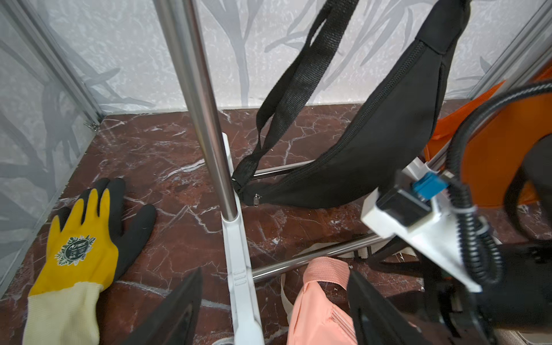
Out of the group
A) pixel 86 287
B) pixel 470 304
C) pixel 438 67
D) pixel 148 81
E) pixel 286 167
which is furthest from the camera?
pixel 148 81

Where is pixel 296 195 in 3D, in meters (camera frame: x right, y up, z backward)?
(0.035, -0.037, -0.314)

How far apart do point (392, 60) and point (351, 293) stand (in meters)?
0.664

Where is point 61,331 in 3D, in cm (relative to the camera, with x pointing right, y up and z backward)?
(-23.5, -16.5, -21.3)

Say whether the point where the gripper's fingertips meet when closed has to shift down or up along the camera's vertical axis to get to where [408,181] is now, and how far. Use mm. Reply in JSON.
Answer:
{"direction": "up", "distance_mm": 43}

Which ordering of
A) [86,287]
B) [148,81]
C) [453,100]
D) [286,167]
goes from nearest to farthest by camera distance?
[86,287]
[286,167]
[148,81]
[453,100]

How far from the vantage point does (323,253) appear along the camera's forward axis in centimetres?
27.6

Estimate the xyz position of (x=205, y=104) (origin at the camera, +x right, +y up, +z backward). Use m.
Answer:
(-0.052, 0.047, -0.145)

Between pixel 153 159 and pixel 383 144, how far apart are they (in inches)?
16.79

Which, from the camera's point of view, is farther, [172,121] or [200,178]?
[172,121]

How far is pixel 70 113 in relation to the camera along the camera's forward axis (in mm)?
449

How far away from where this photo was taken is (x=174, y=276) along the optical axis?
0.915 feet

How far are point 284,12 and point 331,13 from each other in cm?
37.0

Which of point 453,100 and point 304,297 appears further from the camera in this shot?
point 453,100

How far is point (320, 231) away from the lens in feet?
1.101

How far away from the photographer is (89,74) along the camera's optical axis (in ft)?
1.463

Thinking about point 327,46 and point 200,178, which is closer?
point 327,46

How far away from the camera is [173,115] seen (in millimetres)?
501

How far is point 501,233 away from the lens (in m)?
0.358

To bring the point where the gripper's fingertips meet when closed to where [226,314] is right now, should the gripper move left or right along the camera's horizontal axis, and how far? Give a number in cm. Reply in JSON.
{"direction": "left", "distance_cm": 6.4}

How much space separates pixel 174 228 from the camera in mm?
322

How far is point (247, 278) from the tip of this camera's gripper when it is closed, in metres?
0.173

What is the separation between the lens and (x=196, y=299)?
0.089 meters

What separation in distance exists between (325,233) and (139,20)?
54.0 centimetres

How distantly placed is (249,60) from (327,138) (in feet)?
0.889

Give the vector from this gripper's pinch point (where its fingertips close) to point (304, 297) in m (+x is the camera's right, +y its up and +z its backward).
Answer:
(0.031, -0.075, -0.109)

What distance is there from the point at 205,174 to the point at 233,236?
164 millimetres
